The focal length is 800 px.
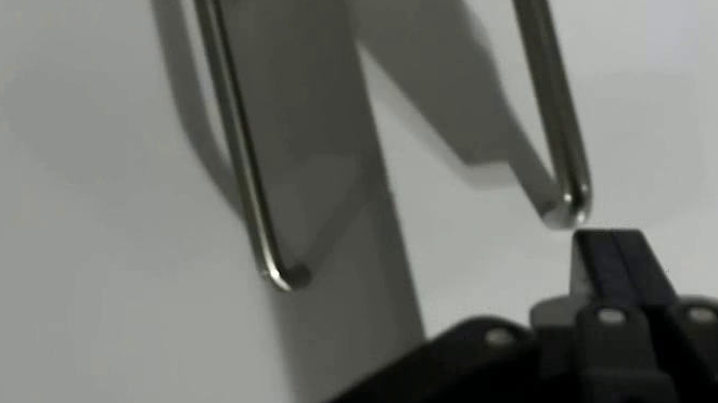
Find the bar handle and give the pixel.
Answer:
[526, 10]

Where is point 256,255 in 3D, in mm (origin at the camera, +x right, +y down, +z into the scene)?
(-33, 18, 268)

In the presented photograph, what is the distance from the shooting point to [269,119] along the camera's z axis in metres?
0.277

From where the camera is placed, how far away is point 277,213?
27.7cm

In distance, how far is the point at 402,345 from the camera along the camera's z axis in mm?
271

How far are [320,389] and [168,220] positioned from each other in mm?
78

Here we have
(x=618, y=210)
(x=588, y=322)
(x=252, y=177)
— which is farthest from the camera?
(x=252, y=177)

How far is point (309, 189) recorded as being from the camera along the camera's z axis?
275mm

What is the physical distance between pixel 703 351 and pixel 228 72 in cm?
19.2

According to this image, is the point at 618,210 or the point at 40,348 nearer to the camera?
the point at 618,210

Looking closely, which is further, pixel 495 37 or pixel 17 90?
pixel 17 90

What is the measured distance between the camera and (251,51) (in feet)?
0.912

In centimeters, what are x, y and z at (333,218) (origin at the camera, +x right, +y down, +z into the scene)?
(-0.8, 0.6, 27.4)

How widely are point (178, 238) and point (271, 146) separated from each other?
4.6 centimetres

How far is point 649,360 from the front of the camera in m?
0.109

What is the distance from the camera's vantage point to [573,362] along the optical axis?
11.5cm

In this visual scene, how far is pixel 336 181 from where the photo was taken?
0.897 ft
